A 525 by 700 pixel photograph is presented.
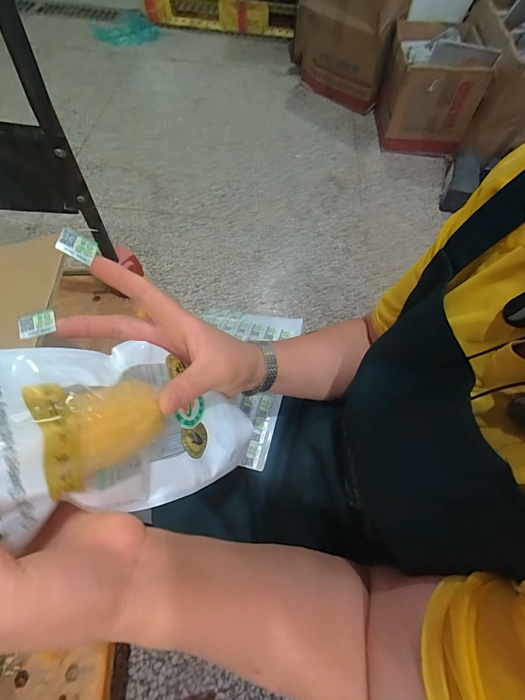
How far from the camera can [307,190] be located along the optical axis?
1385mm

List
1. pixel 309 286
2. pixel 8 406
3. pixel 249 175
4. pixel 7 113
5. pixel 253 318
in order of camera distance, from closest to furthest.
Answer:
pixel 8 406, pixel 253 318, pixel 309 286, pixel 249 175, pixel 7 113

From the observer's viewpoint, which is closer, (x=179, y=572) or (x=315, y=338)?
(x=179, y=572)

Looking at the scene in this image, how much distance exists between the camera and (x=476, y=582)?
0.172 m

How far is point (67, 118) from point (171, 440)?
78.54 inches

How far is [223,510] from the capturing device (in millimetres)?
370

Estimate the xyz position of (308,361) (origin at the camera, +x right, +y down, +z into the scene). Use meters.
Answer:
(0.046, 0.012, 0.340)

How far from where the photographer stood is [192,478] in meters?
0.246

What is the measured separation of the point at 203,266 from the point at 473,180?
1076mm

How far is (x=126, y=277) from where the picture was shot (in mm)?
236

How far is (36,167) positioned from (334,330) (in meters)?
0.551

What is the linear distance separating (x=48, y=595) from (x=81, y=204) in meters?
0.626

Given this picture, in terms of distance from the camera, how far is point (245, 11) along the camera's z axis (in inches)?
81.55

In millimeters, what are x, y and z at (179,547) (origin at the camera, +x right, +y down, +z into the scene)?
(-50, 119, 202)

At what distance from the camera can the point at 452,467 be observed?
19.2cm

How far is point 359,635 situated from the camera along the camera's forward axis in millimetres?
222

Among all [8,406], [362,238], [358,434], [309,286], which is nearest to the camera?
[8,406]

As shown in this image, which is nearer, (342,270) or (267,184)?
(342,270)

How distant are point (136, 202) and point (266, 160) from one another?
580mm

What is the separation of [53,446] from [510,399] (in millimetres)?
259

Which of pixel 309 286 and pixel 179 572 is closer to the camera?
pixel 179 572

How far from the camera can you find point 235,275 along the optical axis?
3.685ft

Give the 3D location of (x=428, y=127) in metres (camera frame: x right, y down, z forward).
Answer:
(0.701, -0.938, 1.416)
